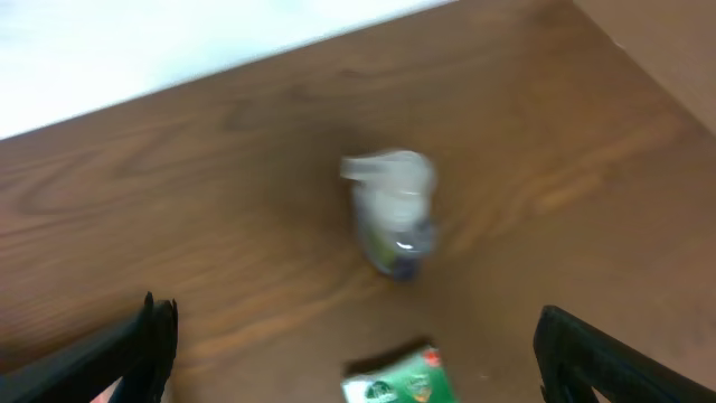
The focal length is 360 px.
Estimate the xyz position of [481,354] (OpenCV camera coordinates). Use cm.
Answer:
(12.0, 14.6, 34.1)

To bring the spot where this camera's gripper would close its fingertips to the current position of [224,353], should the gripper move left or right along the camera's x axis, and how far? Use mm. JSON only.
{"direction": "left", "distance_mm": 123}

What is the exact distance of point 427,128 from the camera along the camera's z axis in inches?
17.79

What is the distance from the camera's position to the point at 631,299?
0.364 meters

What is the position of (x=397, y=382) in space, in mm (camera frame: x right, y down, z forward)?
(37, 157, 310)

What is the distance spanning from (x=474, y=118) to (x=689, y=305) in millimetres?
295

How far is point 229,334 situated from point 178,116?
0.904 feet

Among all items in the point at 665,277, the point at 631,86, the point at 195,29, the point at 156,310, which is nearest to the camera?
the point at 156,310

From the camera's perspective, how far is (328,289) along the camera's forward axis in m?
0.366

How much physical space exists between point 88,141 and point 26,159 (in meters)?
0.071

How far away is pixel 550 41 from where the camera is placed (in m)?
0.518

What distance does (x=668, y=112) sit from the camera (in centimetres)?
46.5

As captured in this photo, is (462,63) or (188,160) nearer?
(188,160)

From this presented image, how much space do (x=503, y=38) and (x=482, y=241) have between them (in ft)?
1.036

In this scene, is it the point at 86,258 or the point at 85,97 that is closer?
the point at 86,258

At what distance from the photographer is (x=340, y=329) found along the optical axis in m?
0.350

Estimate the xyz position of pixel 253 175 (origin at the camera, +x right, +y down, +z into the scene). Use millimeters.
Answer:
(-117, -28, 421)

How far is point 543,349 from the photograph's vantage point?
92 mm

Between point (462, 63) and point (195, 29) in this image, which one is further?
point (462, 63)

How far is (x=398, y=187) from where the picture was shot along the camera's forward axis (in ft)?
0.777

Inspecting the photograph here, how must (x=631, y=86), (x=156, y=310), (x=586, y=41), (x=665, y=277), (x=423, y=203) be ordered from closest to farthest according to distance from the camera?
(x=156, y=310) < (x=423, y=203) < (x=665, y=277) < (x=631, y=86) < (x=586, y=41)

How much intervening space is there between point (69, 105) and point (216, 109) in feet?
0.560

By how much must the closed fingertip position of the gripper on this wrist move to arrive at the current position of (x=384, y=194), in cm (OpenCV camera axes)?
(2.0, -3.8, 14.8)

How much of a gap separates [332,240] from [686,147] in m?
0.448

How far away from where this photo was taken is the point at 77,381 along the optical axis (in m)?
0.063

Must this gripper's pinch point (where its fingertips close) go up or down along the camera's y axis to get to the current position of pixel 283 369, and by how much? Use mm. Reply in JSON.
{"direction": "down", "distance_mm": 123}

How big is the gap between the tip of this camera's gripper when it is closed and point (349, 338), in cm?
27.0
